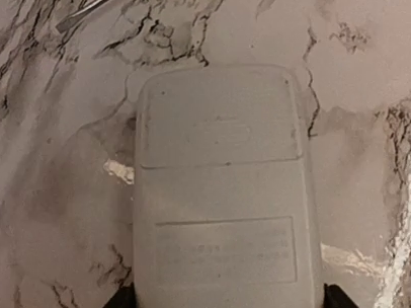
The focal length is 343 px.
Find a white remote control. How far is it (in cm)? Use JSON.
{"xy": [223, 212], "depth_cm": 9.2}
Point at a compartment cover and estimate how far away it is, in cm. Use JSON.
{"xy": [219, 119], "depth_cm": 10.3}
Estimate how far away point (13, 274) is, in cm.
11.6
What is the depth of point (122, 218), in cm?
12.2
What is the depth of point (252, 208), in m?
0.092
